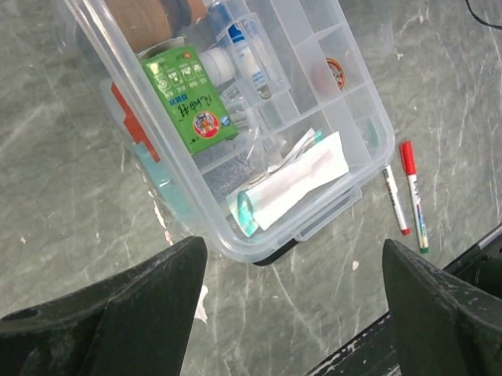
1. Suppose a haze effect is added that grows stronger toward the top of the picture; which of the white tube located at column 251, row 50 or the green packet located at column 190, row 107 looks hazier? Format: JSON
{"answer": "the white tube"}
2. A horizontal line sweeps down the photo from the top edge. Which of the brown roll located at column 145, row 13 or the white sachet located at column 294, row 177 does it touch first? Format: JSON
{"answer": "the brown roll"}
3. For an arm entering from the right edge of the camera's view, which of the white sachet located at column 294, row 177 or the green packet located at column 190, row 107 is first in line? Format: JSON
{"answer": "the white sachet"}
4. After trading the spots of the brown roll located at column 145, row 13 and the white tube located at column 251, row 50, which way would the brown roll located at column 145, row 13 have moved in the picture, right or left? Format: JSON
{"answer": "right"}
5. Wedging a spacer between the brown roll located at column 145, row 13 and the white sachet located at column 294, row 177, should it be placed just left or right of the brown roll located at column 145, row 13 in the image? Format: JSON
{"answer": "right"}
